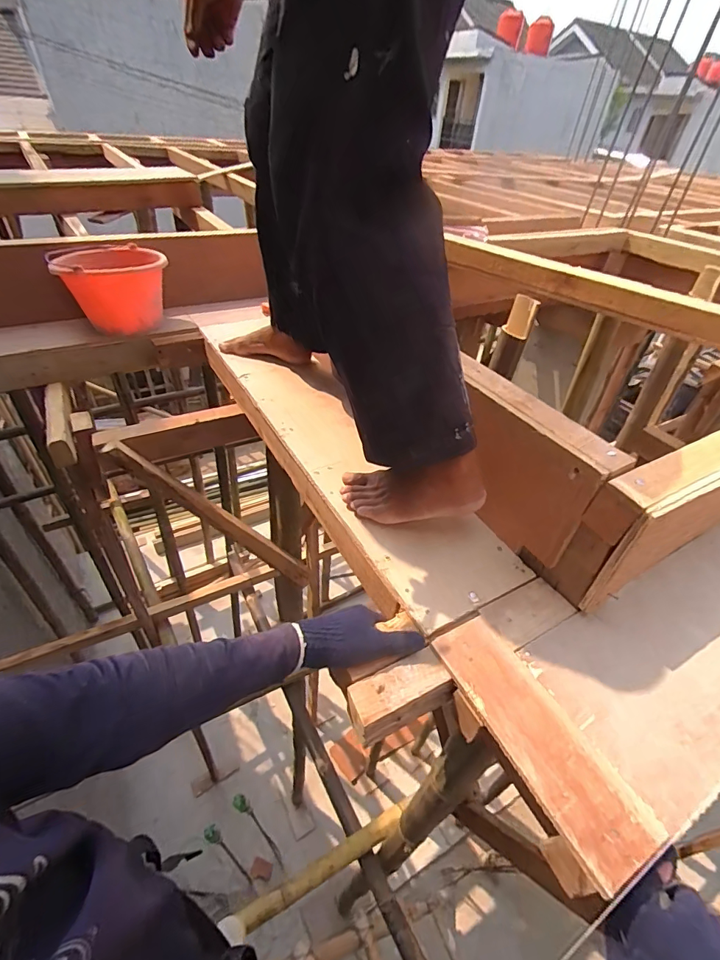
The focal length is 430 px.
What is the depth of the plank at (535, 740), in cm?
46.1
